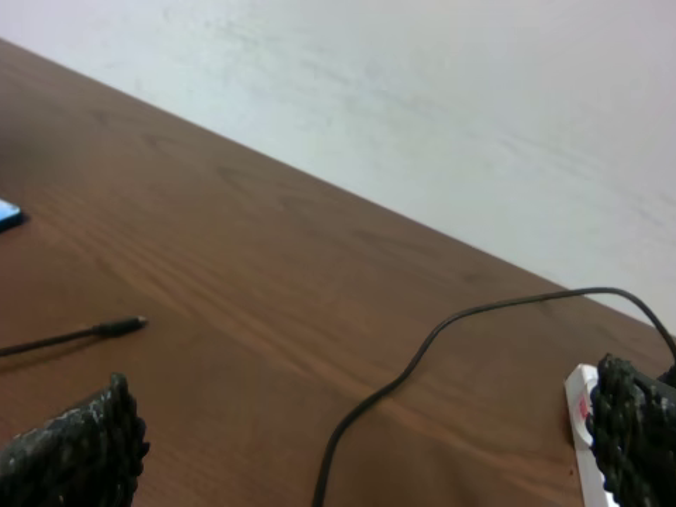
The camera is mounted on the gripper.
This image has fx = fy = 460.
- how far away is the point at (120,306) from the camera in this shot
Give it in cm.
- 33.6 centimeters
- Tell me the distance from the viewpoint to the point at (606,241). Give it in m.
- 0.550 meters
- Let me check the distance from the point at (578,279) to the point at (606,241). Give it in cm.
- 6.1 centimeters
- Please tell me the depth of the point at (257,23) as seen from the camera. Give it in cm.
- 59.4 centimeters
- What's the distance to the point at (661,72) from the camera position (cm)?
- 46.9 centimeters
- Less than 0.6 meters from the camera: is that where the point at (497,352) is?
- yes
